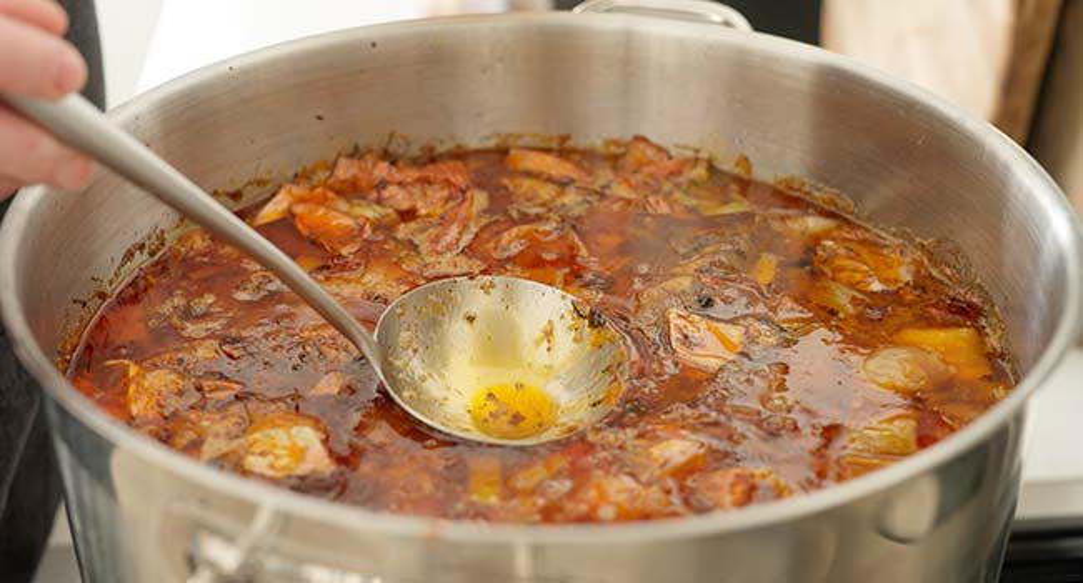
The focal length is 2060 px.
The segment joining the metal ladle seen at (424,330) and the yellow grease in ladle seen at (512,410) has a length of 4.7 centimeters.
The segment joining pixel (172,497) and pixel (427,385) has a length of 16.0 centimeters.
The segment joining pixel (653,184) and pixel (437,375) has a length of 15.9 centimeters.
Pixel (427,385) has a depth from the camera of 72.0 centimeters.
